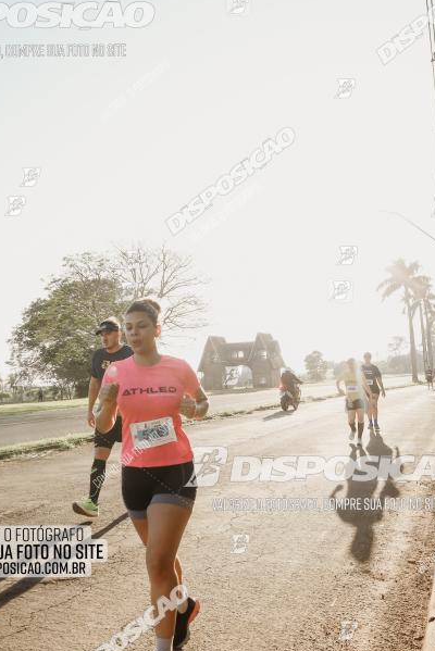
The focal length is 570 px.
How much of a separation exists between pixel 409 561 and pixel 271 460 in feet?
18.8

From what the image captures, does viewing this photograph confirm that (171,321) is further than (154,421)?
Yes

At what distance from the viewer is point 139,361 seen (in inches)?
137

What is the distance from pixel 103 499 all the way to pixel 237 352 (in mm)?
68057

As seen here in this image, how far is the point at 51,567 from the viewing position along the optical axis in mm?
5037

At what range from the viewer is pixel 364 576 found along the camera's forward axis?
15.5ft

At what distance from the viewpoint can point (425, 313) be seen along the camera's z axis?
64.7 m

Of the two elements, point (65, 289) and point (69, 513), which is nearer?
point (69, 513)

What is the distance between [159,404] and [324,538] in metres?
3.35

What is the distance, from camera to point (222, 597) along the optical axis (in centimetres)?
430

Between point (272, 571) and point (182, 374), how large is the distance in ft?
7.86

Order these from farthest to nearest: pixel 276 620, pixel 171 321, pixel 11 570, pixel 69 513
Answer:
pixel 171 321
pixel 69 513
pixel 11 570
pixel 276 620

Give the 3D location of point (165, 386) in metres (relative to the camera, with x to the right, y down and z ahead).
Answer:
(-0.32, 0.37, 3.41)

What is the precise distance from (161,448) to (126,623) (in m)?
1.42

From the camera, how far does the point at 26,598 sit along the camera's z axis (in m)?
4.30

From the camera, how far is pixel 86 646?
347cm

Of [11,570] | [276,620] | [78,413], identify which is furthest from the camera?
[78,413]

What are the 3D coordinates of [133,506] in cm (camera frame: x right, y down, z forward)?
(-50, 108, 332)

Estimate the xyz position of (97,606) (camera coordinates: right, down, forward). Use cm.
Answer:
(-88, 207, 410)

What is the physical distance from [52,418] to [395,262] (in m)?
47.9

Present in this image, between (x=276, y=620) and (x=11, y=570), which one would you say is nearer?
(x=276, y=620)

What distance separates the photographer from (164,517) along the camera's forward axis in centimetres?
312

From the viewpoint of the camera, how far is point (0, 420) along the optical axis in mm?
26263
